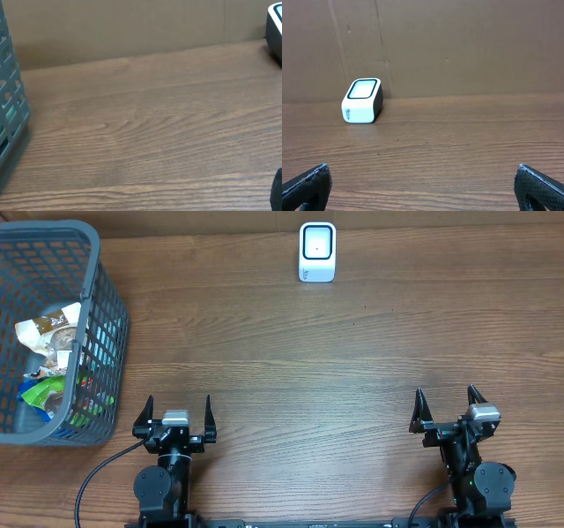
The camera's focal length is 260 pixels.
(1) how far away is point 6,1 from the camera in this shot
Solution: I'd say 583 millimeters.
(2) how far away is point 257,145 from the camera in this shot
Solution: I'd say 336 millimeters.
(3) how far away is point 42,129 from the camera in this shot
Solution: I'd say 434 millimeters.
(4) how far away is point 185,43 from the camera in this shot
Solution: I'd say 624 millimeters.
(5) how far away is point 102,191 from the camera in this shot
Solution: I'd say 311 millimeters.
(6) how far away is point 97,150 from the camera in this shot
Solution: I'd say 372 millimeters.
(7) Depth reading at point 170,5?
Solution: 579 millimeters or so.
